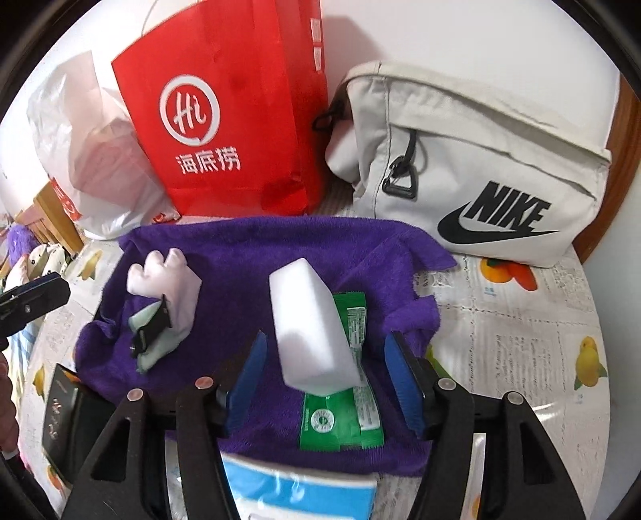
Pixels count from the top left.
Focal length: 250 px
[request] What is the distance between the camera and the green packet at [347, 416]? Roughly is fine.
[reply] 6 inches
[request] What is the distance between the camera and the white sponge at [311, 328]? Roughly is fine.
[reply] 5 inches
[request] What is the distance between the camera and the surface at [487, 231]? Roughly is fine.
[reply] 8 inches
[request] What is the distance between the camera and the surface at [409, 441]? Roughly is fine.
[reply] 5 inches
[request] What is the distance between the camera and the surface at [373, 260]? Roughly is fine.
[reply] 8 inches
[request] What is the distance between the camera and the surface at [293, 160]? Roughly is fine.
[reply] 9 inches
